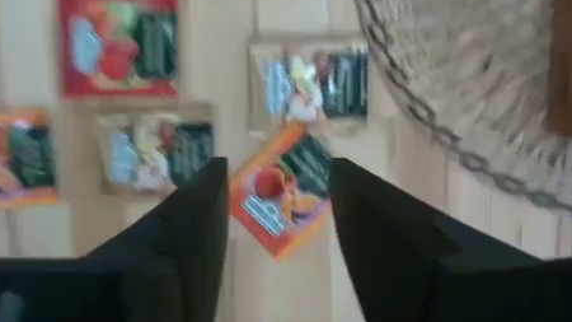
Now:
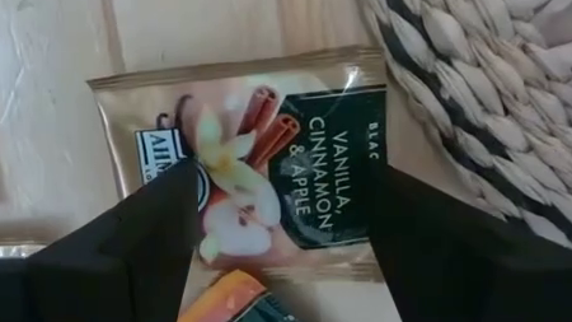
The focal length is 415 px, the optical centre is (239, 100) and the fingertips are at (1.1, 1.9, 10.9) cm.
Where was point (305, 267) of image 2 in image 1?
[327, 129]
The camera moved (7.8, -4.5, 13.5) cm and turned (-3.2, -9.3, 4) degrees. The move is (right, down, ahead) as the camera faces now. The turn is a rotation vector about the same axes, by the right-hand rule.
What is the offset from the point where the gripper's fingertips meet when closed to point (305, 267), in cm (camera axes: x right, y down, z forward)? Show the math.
Match in image 1: (327, 129)
Lens distortion: small
Corrected for the turn = (327, 129) rotated by (3.2, 9.3, -4) degrees = (401, 98)
Shift in y = 98 - 267 = -169 px
Pixels from centre = 98 - 100 = -2 px
Depth = (focal length * move down - pixels from centre * move ahead) / shift = (415 * (-4.5) - (-2) * 13.5) / (-169) = (-1867.5 - (-27)) / (-169) = -1840.5 / (-169) = 10.9 cm
Right of the camera = (x - centre x) * depth / focal length = (305 - 239) * 10.9 / 415 = 1.7 cm
Down from the camera = (y - centre y) * depth / focal length = (267 - 100) * 10.9 / 415 = 4.4 cm
Offset = (right, down, depth) - fingertips = (1.7, 4.4, 10.9) - (1.1, 1.9, 10.9) = (0.6, 2.5, 0.0) cm
Between the fingers? no
